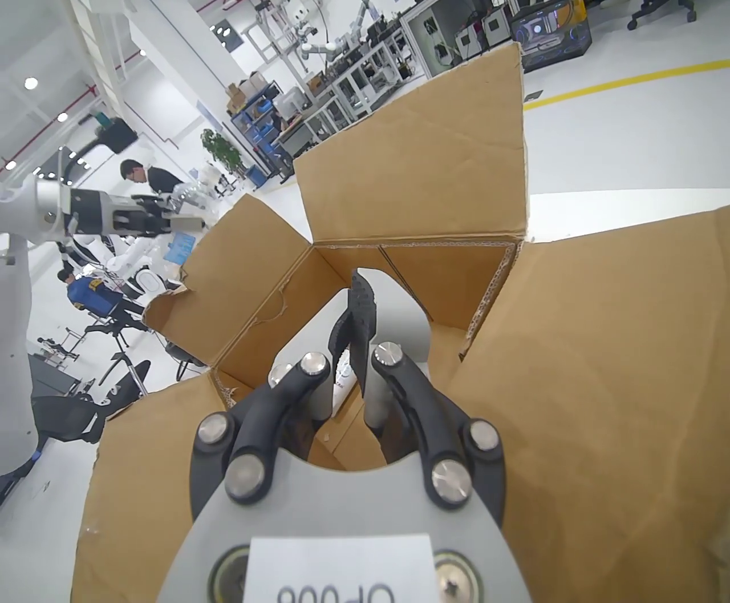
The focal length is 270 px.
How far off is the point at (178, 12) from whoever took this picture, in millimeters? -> 4445 mm
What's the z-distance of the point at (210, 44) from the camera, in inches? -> 191.7 in
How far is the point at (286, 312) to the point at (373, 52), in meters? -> 5.563 m
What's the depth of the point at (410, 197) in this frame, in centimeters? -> 23.8 cm
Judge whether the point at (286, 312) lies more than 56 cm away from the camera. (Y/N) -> N
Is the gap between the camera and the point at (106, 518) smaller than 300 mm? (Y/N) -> Y
